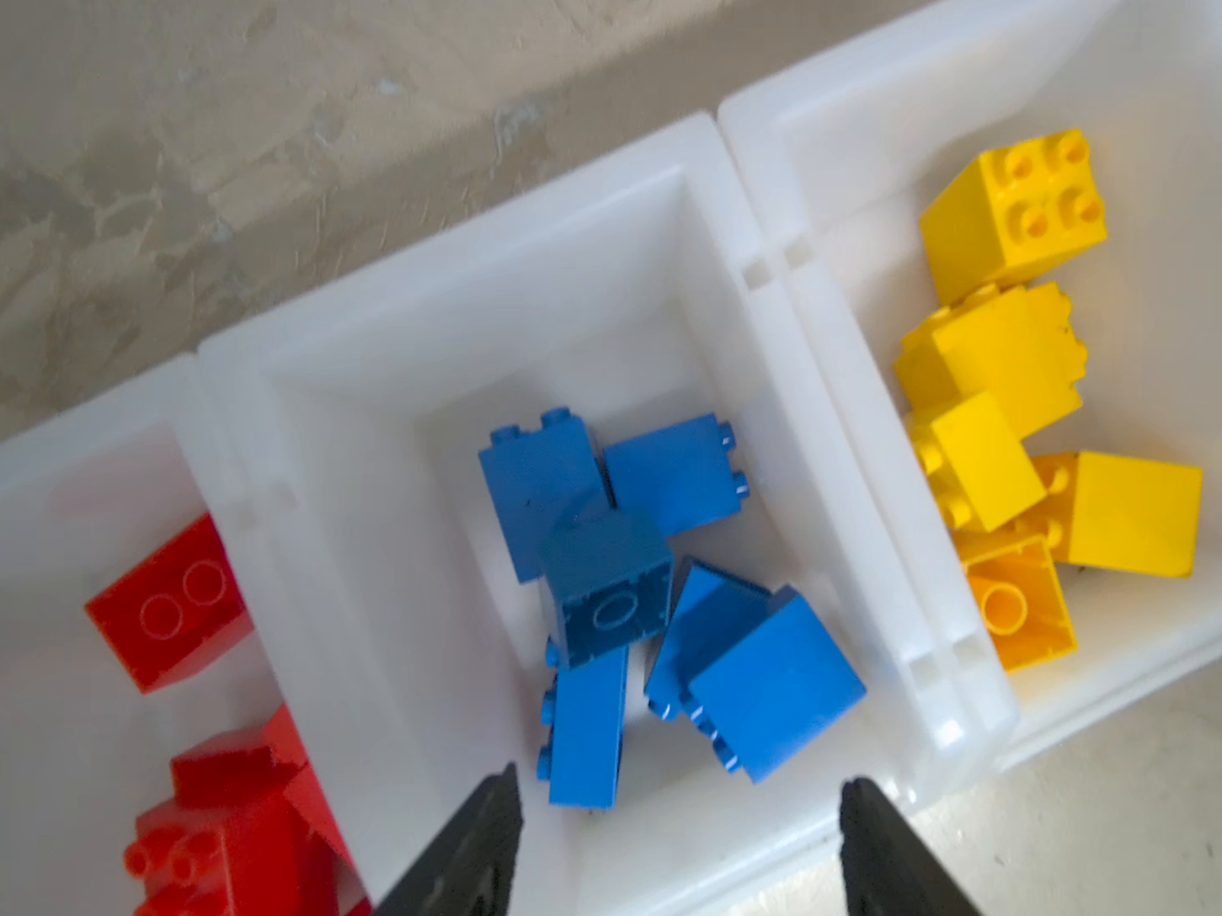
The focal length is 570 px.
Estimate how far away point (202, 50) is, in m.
0.200
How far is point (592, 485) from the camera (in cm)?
16.5
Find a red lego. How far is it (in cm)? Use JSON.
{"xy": [168, 615], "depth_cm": 17.4}
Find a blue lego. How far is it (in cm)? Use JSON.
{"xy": [545, 478], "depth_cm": 16.5}
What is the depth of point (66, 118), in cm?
19.8
